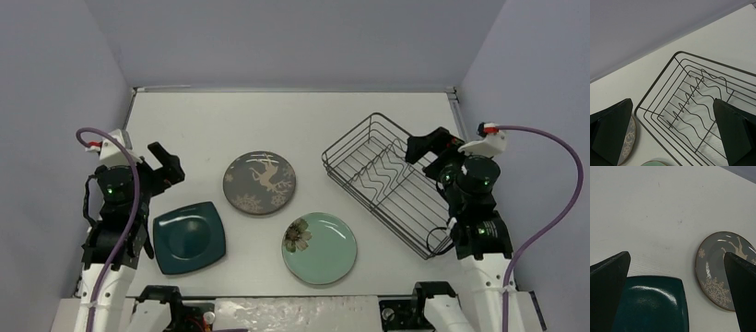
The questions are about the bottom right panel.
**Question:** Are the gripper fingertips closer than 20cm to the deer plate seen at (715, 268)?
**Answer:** no

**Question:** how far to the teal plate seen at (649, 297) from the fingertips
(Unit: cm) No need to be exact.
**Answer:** 23cm

